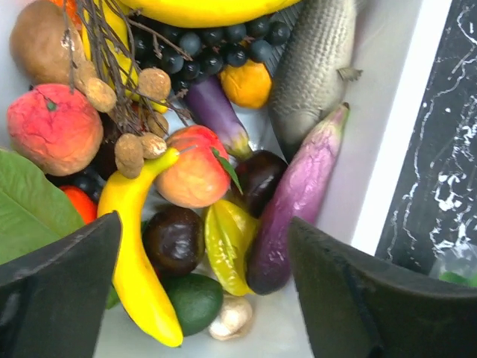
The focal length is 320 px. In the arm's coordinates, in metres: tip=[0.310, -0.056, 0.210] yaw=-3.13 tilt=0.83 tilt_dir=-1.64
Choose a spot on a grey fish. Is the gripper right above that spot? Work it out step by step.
Grey fish: at (314, 74)
Going straight down, the gripper lands at: (194, 200)
Gap right in the image: about 0.097 m
Gap up in the image: about 0.100 m
Image right, in the arm's axes = (cos(yaw), sin(yaw)) = (cos(-3.13), sin(-3.13)) = (-1.000, -0.012)
Image up, in the arm's axes = (-sin(yaw), cos(yaw)) = (0.012, -1.000)
Move = gap right * image right + gap up * image up = 0.097 * (-1.000, -0.012) + 0.100 * (0.012, -1.000) = (-0.096, -0.101) m
New position = tip + move = (0.310, -0.056) + (-0.096, -0.101) = (0.214, -0.157) m
Length of the move = sqrt((-0.096)^2 + (-0.101)^2) = 0.139 m
Lined up (within 0.02 m)? 0.139 >= 0.02, so no
